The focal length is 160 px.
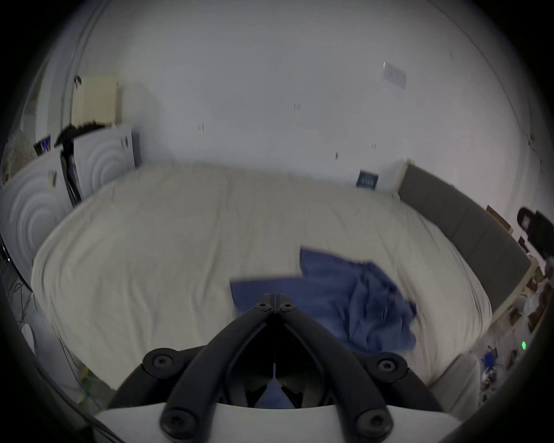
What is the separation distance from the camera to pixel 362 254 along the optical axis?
464 mm

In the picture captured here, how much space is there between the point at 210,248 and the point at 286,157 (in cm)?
89.2

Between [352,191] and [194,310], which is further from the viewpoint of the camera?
[352,191]

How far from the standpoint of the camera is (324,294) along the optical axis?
12.49 inches

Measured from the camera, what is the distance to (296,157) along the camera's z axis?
108.1cm

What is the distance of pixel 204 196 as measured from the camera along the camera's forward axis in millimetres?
603

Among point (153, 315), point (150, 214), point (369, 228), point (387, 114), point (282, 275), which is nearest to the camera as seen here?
point (153, 315)

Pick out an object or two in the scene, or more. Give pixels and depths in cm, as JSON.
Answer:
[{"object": "shirt", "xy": [354, 300], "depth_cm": 30.2}]

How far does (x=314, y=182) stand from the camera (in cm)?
96.4

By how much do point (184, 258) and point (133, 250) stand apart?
0.537ft

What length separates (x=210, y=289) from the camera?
29.8 centimetres

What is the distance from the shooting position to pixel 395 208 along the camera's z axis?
2.747 ft

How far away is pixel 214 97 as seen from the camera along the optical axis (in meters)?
0.841

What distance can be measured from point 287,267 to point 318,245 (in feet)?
0.440

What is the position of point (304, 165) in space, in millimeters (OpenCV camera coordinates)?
(192, -404, 1109)

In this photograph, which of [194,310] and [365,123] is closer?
[194,310]

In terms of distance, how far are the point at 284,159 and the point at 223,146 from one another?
1.452ft

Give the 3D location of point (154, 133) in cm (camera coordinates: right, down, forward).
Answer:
(-98.3, -71.0, 94.5)
